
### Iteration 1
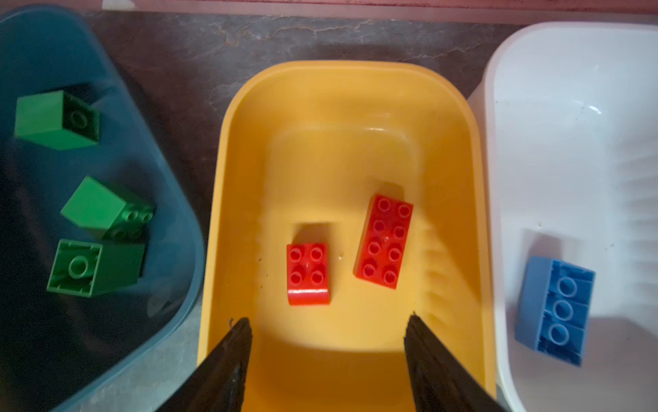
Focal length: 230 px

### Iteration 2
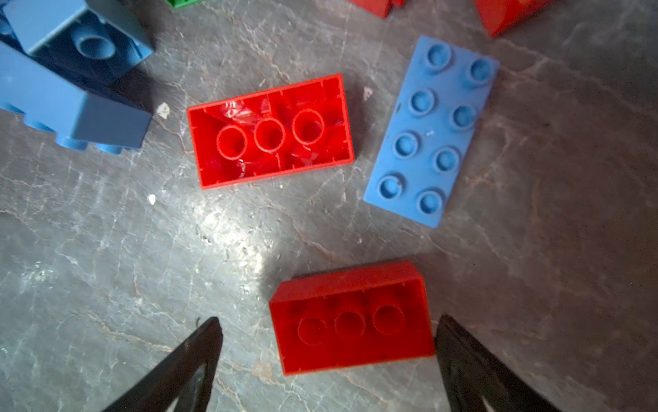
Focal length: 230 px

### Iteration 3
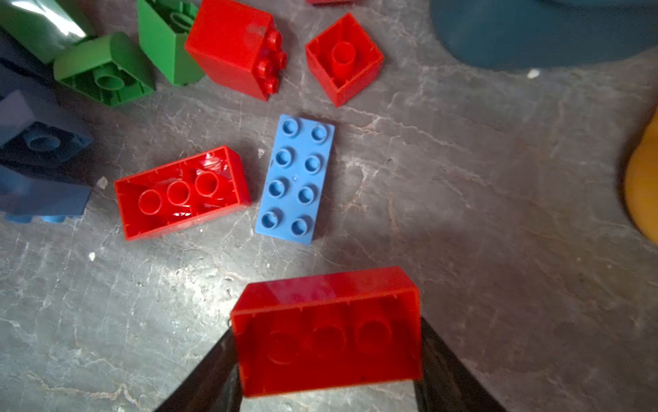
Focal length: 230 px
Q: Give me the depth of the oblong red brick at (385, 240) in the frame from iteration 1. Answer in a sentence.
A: The camera sees the oblong red brick at (385, 240) in the frame from iteration 1 at a depth of 0.178 meters.
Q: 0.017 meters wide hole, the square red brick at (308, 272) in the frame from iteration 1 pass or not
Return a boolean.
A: false
